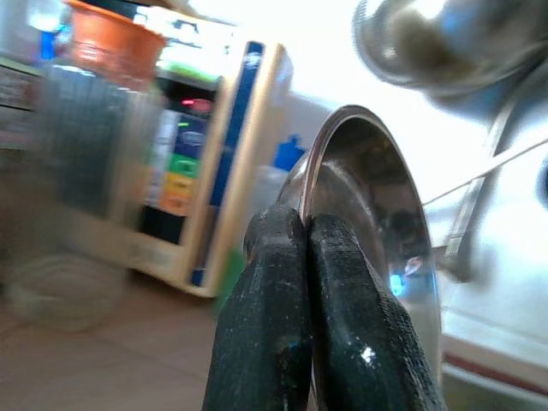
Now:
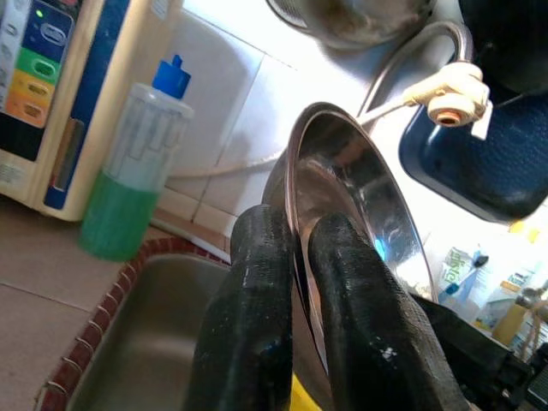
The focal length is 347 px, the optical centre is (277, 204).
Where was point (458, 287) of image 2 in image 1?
out of view
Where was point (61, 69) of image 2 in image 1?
[198, 165]
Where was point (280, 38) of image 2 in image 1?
[385, 99]
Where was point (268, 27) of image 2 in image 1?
[371, 92]
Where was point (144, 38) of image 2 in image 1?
[262, 126]
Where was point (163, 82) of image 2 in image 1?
[283, 161]
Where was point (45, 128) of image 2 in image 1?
[189, 215]
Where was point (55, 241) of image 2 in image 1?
[197, 317]
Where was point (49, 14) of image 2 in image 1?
[191, 122]
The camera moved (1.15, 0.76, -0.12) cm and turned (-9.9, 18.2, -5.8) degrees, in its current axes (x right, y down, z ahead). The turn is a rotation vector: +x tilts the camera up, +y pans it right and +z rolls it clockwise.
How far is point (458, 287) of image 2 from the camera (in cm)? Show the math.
Same point in image 1: out of view, so can't triangulate
Depth by eye ~ 51.8 cm
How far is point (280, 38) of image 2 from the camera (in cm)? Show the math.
Same point in image 1: (385, 99)
Lens distortion: small
With the camera's turn undone = (385, 99) rotated by (9.9, -18.2, 5.8) degrees = (288, 43)
Shift in x = 288 - 280 = 8 px, too small to triangulate
Depth by eye ~ 47.5 cm
